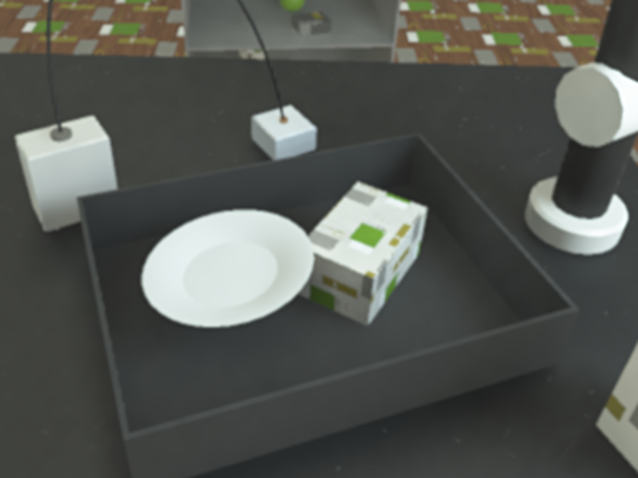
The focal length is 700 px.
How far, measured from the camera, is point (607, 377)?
67.2cm

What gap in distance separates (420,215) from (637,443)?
0.281 m

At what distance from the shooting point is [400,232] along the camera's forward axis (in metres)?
0.704

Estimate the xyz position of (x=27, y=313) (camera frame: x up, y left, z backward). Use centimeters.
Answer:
(-7.5, 29.1, -69.0)

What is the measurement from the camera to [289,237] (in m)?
0.694

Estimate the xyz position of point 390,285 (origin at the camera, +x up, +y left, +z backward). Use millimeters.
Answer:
(-47, -73, -721)

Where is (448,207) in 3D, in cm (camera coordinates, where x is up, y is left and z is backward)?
(3.6, -14.7, -79.9)

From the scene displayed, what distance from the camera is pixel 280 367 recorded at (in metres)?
0.655

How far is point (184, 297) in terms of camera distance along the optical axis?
64.8 cm

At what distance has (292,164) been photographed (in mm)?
787

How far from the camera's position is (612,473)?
59.7cm

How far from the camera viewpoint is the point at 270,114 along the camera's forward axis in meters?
0.923

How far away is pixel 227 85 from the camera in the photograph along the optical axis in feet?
3.438
